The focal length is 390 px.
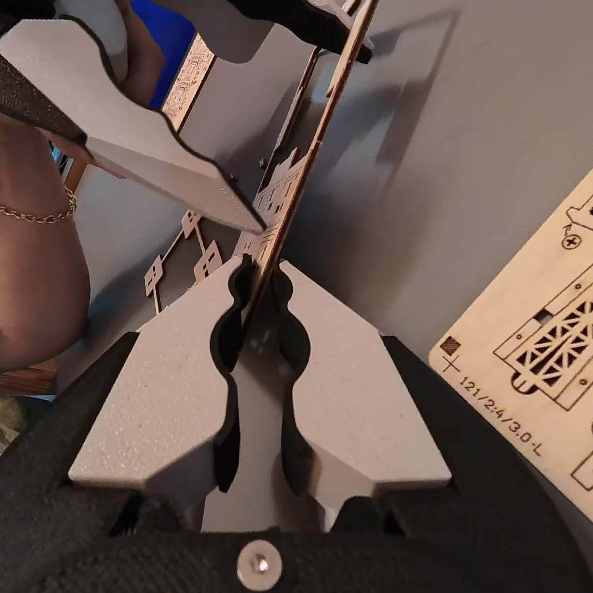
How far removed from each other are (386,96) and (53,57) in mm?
125

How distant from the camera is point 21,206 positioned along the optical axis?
0.229 m

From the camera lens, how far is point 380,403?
7.9 centimetres

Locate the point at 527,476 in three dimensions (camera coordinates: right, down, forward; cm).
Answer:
(3.7, 3.0, 6.9)

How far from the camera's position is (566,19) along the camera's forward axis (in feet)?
0.400

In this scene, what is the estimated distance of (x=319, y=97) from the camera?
20.1cm

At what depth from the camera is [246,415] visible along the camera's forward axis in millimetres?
170

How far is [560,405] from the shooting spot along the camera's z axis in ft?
0.305

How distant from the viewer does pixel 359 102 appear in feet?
0.586

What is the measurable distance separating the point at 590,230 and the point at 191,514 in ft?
0.553

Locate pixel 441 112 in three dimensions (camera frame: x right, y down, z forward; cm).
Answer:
(4.9, -6.6, 14.4)

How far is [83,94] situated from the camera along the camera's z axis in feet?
0.391

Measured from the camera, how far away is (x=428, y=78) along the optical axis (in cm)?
15.3

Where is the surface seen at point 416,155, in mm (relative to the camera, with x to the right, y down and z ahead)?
(41, -51, 146)
